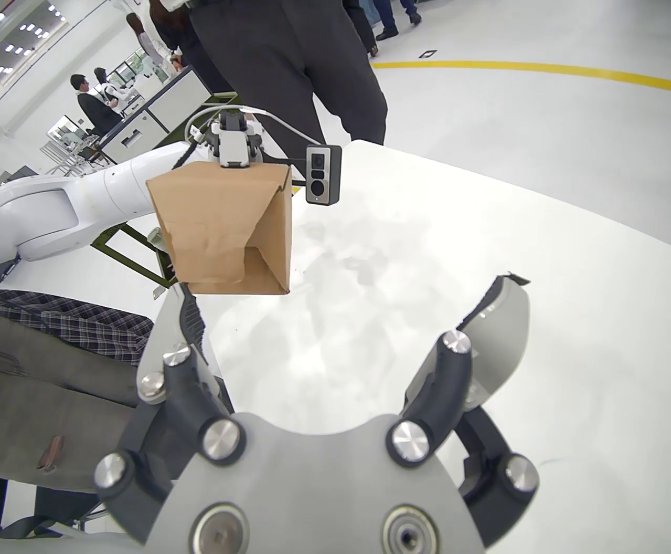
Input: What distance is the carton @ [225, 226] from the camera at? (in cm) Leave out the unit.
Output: 14.8
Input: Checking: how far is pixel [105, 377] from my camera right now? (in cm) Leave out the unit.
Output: 51.6
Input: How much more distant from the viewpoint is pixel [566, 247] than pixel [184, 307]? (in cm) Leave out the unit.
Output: 22.9
